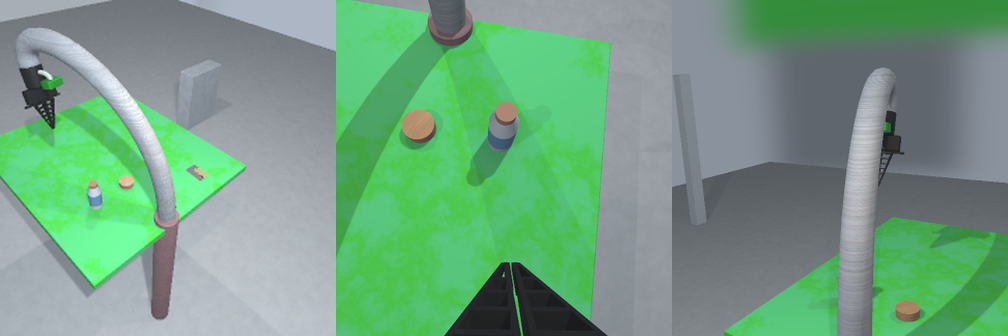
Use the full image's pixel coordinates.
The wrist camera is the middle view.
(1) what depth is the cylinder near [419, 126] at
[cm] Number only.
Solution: 40.2
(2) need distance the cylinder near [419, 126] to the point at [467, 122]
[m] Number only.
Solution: 0.087
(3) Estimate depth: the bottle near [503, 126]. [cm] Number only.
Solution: 33.8
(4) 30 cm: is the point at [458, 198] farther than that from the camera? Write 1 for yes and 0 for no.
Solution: 1
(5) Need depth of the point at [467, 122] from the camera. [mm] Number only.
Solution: 434
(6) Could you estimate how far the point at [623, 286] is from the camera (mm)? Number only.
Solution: 1133
